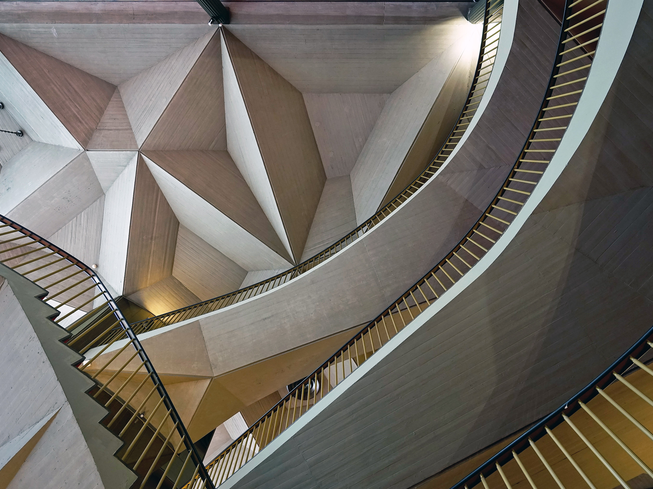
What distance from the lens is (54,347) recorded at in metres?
3.32

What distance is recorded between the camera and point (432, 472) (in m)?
4.22

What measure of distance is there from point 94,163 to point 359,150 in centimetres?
777

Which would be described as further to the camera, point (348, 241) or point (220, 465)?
point (348, 241)

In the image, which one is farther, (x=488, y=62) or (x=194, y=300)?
(x=194, y=300)

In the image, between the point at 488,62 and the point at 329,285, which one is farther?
the point at 488,62

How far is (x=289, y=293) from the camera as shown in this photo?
7409 millimetres

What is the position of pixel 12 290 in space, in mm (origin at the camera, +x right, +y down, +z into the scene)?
(-3143, 456, 3509)

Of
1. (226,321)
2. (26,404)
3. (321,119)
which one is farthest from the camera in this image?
(321,119)

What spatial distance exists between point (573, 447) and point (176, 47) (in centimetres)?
1093

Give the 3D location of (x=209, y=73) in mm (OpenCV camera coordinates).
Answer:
(-3001, -4397, 9070)

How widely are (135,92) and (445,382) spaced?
10.4 m

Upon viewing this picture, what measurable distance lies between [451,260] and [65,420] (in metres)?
6.09

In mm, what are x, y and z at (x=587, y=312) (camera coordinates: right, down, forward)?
(2897, 752, 3946)

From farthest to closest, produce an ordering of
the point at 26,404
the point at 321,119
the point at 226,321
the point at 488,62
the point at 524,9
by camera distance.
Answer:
the point at 321,119 > the point at 488,62 > the point at 226,321 > the point at 524,9 > the point at 26,404

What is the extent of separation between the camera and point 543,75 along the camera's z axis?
6134 mm

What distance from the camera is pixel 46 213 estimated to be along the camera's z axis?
10.4 metres

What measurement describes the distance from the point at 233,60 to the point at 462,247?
7.29 m

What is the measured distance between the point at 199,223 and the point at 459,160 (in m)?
8.12

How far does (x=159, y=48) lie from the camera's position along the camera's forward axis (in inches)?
352

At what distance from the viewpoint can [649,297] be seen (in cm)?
393

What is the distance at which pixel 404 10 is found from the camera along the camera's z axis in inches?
331

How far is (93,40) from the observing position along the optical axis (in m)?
8.73
